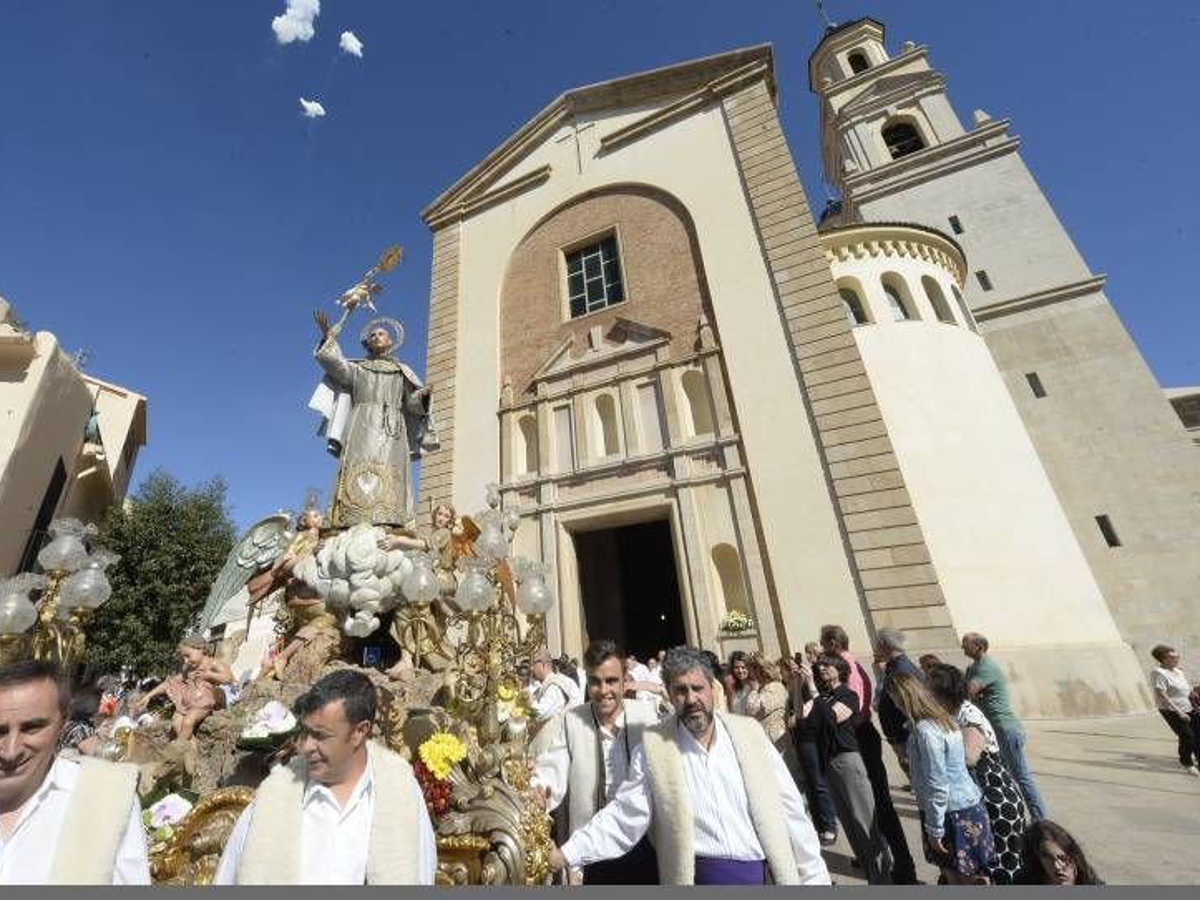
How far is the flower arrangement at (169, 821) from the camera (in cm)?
298.0
